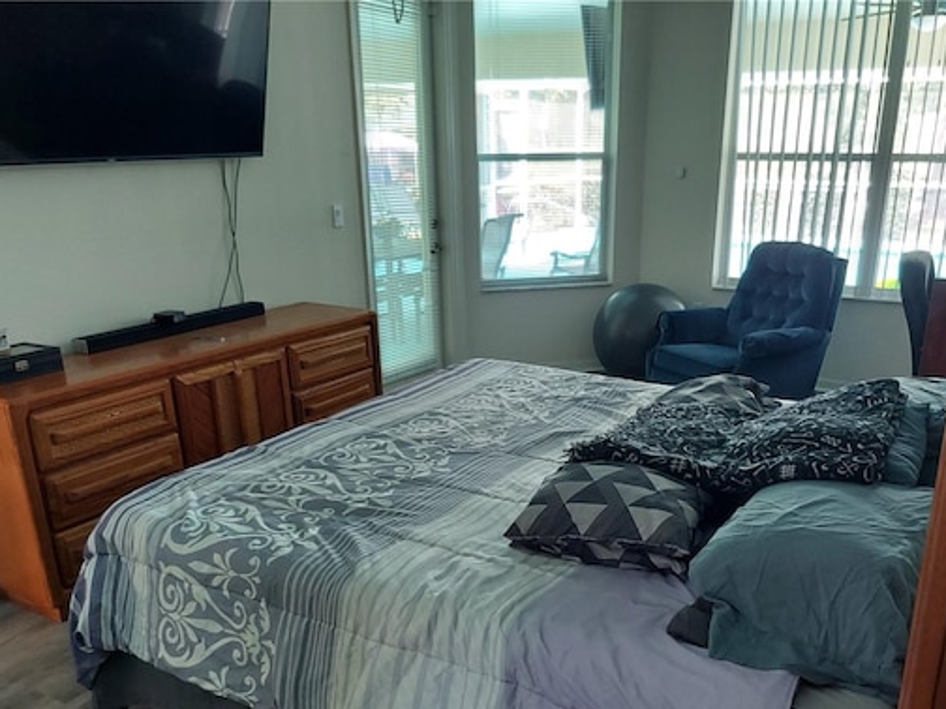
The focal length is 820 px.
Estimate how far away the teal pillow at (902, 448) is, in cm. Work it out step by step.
Edge pixels: (919, 403), (898, 485)
Actual size ≈ 17.4 cm
Size in pixels = sqrt((919 - 898)^2 + (485 - 403)^2) = 85 px
Depth = focal length * actual size / size in pixels = 820 * 17.4 / 85 = 167.9 cm
